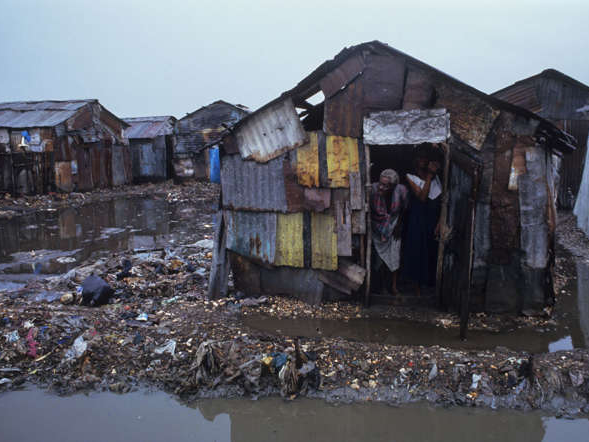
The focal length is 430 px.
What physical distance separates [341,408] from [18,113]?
21641 millimetres

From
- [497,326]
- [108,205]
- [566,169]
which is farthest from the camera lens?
[108,205]

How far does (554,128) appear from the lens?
4913mm

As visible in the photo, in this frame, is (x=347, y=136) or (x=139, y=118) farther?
(x=139, y=118)

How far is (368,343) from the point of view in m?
4.82

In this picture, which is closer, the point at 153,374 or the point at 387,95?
the point at 153,374

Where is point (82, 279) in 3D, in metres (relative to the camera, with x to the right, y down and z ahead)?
(-3.64, 1.00, 7.38)

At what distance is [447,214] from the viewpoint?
5781mm

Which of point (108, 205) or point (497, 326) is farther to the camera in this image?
point (108, 205)

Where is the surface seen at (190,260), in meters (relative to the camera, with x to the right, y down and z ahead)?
(-2.02, 0.77, 8.33)

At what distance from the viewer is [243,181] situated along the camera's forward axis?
20.4 ft

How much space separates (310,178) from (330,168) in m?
0.31

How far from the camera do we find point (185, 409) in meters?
4.11

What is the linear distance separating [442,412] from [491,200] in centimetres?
272

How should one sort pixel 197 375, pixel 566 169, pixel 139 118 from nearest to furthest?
pixel 197 375 < pixel 566 169 < pixel 139 118

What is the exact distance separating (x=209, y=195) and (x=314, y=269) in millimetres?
13778

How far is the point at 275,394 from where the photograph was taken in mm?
4181

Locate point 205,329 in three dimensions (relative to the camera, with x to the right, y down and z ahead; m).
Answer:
(-1.08, 1.32, 5.22)

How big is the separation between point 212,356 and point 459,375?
2470mm

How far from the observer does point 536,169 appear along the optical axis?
5.20 metres

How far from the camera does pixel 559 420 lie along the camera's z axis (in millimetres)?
3694

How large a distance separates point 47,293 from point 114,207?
10.2 meters

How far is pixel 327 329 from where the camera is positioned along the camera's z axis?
5.45 meters
